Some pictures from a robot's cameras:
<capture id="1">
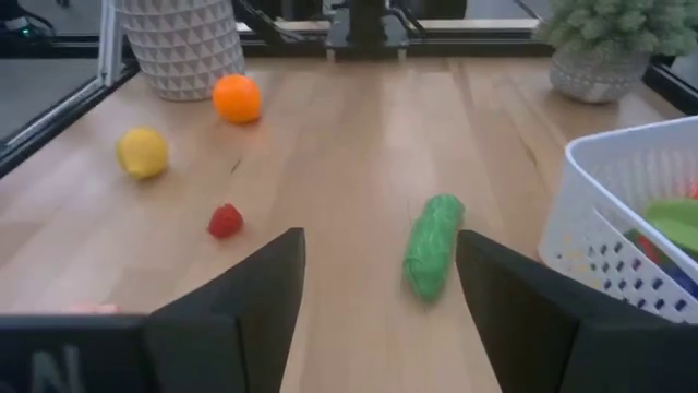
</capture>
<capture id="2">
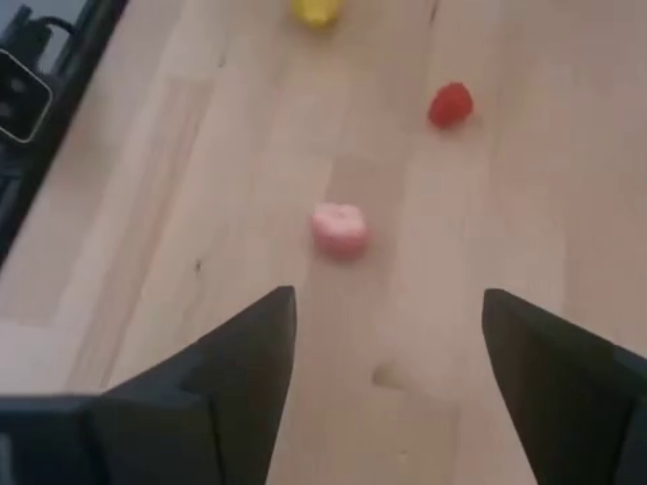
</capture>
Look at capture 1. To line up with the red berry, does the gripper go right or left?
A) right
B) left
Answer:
B
